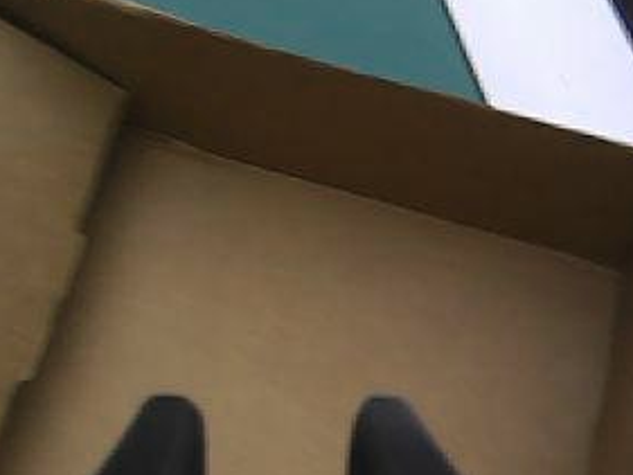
**Question:** The point at (57, 325) to the point at (50, 46), how far in millimeters? Just the number.
**Answer:** 109

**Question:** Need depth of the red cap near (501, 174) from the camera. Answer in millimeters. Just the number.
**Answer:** No red cap in this image

